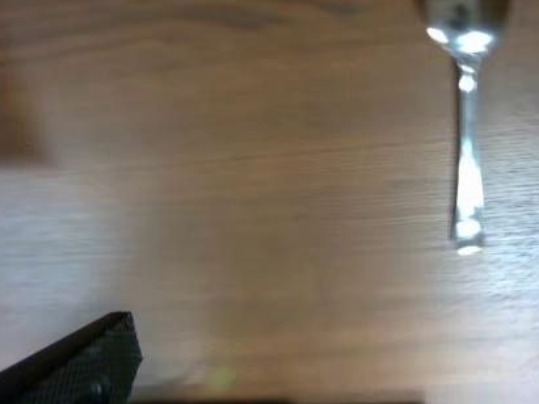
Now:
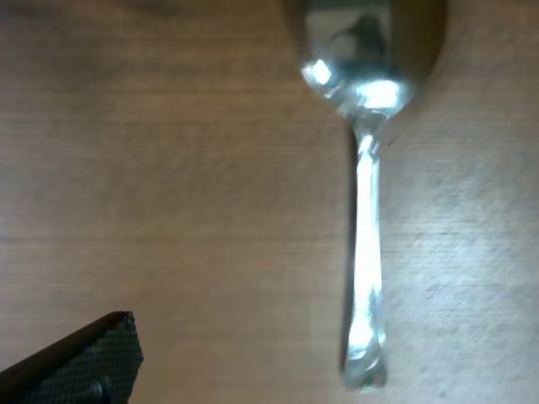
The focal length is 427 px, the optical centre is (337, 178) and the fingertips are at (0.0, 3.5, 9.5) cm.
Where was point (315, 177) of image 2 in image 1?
[432, 102]
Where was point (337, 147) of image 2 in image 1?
[447, 81]
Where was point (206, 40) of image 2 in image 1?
[370, 24]
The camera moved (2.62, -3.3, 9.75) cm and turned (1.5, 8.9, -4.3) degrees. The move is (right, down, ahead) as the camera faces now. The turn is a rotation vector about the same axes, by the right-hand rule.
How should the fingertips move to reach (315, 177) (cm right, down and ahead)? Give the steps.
Same point in image 1: (432, 102)
Lens distortion: small
Without the rotation = (432, 102) rotated by (-1.5, -8.9, 4.3) degrees = (369, 120)
Shift in y = 120 - 177 = -57 px
Pixels from centre = 120 - 178 = -58 px
Depth = (focal length · move down - pixels from centre · move ahead) / shift = (427 · (-3.3) - (-58) · 9.75) / (-57) = (-1409.1 - (-565.5)) / (-57) = -843.6 / (-57) = 14.8 cm
Right of the camera = (x - centre x) · depth / focal length = (315 - 337) · 14.8 / 427 = -0.8 cm
Down from the camera = (y - centre y) · depth / focal length = (177 - 178) · 14.8 / 427 = 0.0 cm
From the fingertips = (right, down, depth) - fingertips = (-0.8, 0.0, 14.8) - (0.0, 3.5, 9.5) = (-0.8, -3.5, 5.3) cm
Between the fingers? no
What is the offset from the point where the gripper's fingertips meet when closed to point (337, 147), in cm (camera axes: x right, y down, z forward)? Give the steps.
Same point in image 1: (447, 81)
Lens distortion: small
Without the rotation = (447, 81) rotated by (-1.5, -8.9, 4.3) degrees = (384, 101)
Shift in x = 384 - 337 = 47 px
Pixels from centre = 384 - 337 = 47 px
Depth = (focal length · move right - pixels from centre · move ahead) / shift = (427 · 2.62 - 47 · 9.75) / 47 = (1118.74 - 458.25) / 47 = 660.49 / 47 = 14.1 cm
Right of the camera = (x - centre x) · depth / focal length = (337 - 337) · 14.1 / 427 = 0.0 cm
Down from the camera = (y - centre y) · depth / focal length = (147 - 178) · 14.1 / 427 = -1.0 cm
From the fingertips = (right, down, depth) - fingertips = (0.0, -1.0, 14.1) - (0.0, 3.5, 9.5) = (0.0, -4.5, 4.6) cm
Between the fingers? no
